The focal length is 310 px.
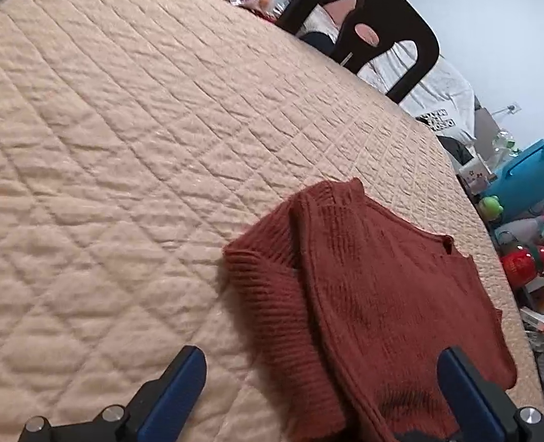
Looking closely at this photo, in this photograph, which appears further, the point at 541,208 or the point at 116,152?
the point at 541,208

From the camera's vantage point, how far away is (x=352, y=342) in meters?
0.146

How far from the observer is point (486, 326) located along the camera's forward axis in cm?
28.3

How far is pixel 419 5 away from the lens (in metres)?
2.285

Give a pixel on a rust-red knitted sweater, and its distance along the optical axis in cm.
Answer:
(386, 298), 18.7 cm

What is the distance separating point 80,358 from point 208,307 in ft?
0.209

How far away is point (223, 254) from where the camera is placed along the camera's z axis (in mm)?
152

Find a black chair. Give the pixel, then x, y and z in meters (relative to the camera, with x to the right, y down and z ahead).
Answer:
[375, 33], at (0.198, -0.402, 0.548)

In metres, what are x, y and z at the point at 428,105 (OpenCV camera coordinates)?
(1.056, -0.851, 1.892)

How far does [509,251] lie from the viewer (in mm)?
623

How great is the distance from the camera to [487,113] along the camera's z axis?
67.31 inches

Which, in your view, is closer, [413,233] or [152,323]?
[152,323]

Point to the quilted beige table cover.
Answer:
(70, 166)

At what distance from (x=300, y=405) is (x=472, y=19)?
3.076 metres

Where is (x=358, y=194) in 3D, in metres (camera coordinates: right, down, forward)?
(0.068, -0.022, 0.242)

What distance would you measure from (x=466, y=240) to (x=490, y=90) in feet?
6.840

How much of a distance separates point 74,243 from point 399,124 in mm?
538

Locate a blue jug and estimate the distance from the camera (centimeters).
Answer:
(533, 171), 61.0 centimeters

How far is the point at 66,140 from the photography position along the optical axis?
13.2 cm

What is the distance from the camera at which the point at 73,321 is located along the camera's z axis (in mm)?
99
